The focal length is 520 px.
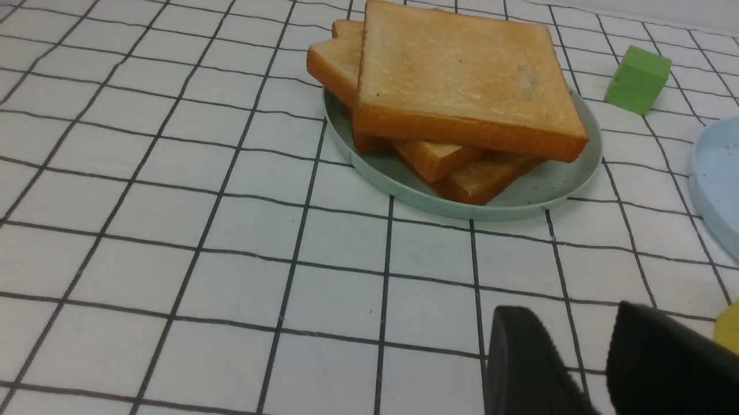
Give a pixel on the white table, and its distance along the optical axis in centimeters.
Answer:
[247, 300], 24.7 centimeters

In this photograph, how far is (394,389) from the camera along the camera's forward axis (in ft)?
0.75

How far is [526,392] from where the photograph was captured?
0.09 metres

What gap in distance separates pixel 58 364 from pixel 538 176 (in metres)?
0.28

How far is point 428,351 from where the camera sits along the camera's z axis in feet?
0.80

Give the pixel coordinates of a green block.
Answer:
[638,80]

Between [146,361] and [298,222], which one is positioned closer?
[146,361]

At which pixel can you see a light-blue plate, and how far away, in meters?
(719,178), 0.363 meters

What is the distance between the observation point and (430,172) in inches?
10.62

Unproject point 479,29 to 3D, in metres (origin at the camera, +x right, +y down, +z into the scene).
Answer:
(0.065, -0.112, 0.317)

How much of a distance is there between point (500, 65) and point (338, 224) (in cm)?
12.7

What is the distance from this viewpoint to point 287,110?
1.144ft

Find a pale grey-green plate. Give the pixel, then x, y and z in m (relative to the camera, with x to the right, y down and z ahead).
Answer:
(530,204), at (0.091, -0.005, 0.301)

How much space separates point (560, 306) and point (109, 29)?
14.08 inches

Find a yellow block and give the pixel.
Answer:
(728, 328)

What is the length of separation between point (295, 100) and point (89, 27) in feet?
0.54

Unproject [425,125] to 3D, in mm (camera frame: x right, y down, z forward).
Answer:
(26, -44, 259)

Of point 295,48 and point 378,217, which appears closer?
point 378,217

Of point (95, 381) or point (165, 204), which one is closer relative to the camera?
point (95, 381)

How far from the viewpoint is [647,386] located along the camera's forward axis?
10.1 centimetres

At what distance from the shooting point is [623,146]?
0.38 m

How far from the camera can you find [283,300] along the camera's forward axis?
9.85 inches
